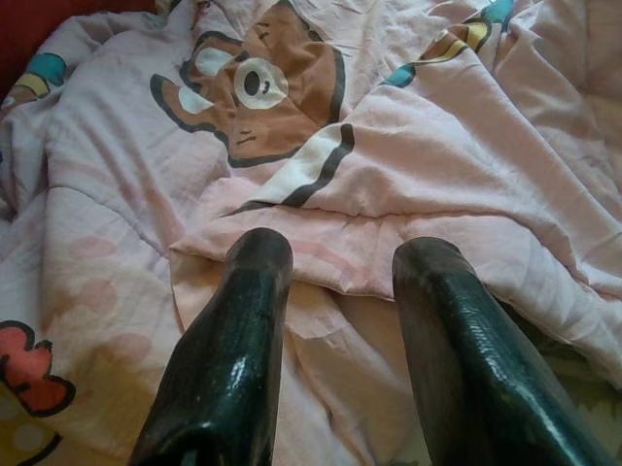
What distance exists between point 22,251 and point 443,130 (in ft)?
0.908

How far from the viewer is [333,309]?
0.219 m

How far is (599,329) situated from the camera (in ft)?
0.630

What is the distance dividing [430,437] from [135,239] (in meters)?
0.214

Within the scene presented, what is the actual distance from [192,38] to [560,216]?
41.3 cm

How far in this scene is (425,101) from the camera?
11.81 inches

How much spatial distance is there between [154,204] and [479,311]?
0.801ft

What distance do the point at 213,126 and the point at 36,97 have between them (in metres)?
0.142

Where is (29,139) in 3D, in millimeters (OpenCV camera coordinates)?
(-202, -69, 277)

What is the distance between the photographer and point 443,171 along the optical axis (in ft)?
0.772

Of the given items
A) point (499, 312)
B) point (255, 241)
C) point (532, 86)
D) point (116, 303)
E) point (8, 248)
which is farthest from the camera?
point (532, 86)

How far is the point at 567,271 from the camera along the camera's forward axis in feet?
0.688

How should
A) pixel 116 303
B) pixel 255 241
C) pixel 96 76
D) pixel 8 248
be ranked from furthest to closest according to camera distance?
pixel 96 76, pixel 8 248, pixel 116 303, pixel 255 241

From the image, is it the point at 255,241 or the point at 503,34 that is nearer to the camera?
the point at 255,241

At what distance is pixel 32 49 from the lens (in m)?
0.362

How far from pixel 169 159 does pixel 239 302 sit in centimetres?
25.5

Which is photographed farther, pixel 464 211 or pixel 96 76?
pixel 96 76

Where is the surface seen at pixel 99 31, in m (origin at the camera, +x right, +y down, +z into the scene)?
(-0.236, -0.227, 0.429)

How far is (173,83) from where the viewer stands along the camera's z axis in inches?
14.23

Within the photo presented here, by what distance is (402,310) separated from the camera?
0.314 feet

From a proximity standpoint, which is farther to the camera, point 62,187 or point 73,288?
point 62,187

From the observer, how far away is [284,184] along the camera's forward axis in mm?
261

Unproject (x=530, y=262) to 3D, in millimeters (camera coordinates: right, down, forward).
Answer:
(112, 14, 195)
